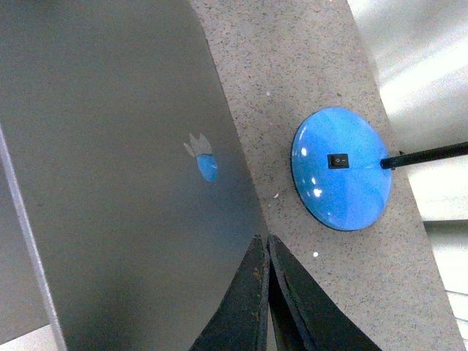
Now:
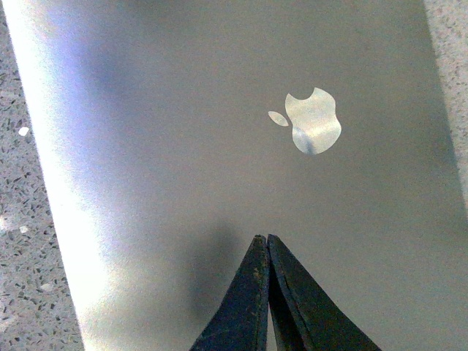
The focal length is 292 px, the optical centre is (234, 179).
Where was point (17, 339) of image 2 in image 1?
out of view
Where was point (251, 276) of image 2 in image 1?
on the gripper
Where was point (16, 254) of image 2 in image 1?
out of view
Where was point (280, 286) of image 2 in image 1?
on the gripper
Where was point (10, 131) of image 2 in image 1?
out of view
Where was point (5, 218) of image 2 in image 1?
out of view
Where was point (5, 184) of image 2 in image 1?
out of view
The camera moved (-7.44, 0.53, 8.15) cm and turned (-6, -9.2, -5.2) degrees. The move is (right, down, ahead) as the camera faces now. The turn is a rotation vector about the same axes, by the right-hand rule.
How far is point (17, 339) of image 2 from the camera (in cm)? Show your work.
In image 1: out of view, so can't triangulate
Depth: about 10.4 cm
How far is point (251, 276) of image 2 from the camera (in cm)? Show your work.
In image 1: it moves with the camera, so can't triangulate
Depth: about 7.5 cm
